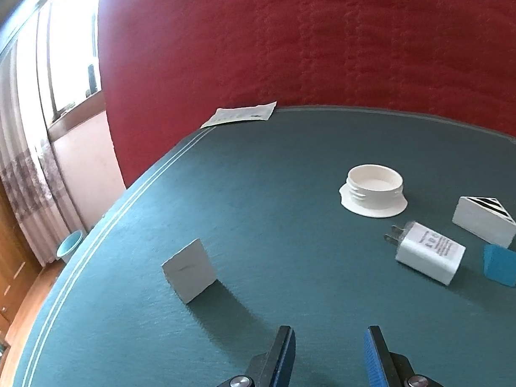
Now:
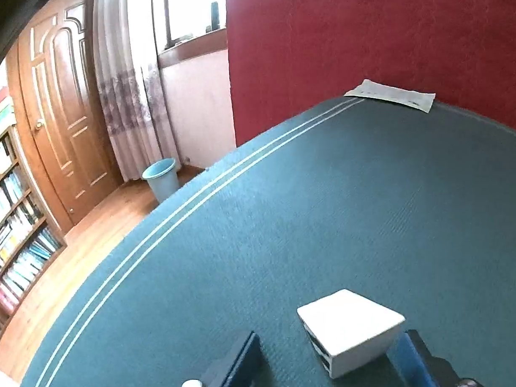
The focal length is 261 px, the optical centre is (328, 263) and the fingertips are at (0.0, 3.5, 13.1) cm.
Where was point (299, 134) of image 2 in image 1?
[166, 168]
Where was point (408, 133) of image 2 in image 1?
[249, 140]
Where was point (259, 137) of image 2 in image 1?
[138, 180]
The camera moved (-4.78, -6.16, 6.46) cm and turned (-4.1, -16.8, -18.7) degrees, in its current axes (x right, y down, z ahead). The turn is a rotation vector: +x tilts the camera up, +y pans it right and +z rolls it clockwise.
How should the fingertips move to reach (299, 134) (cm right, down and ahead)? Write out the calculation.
Same point in image 1: (166, 168)
Lens distortion: too large to triangulate
Depth by eye ≈ 27.7 cm
Right of the camera ≈ -3.4 cm
Down from the camera ≈ -15.1 cm
From the fingertips = (right, down, depth) − fingertips = (-3.4, -15.1, 27.7) − (0.0, 3.5, 13.1) = (-3.4, -18.6, 14.6) cm
Is that point where the fingertips would close? no
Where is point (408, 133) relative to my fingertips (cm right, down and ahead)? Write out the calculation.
Same point in image 1: (249, 140)
Lens distortion: too large to triangulate
Depth by eye ≈ 28.0 cm
Right of the camera ≈ 9.7 cm
Down from the camera ≈ -15.9 cm
From the fingertips = (right, down, depth) − fingertips = (9.7, -15.9, 28.0) − (0.0, 3.5, 13.1) = (9.7, -19.4, 14.9) cm
Is that point where the fingertips would close? no
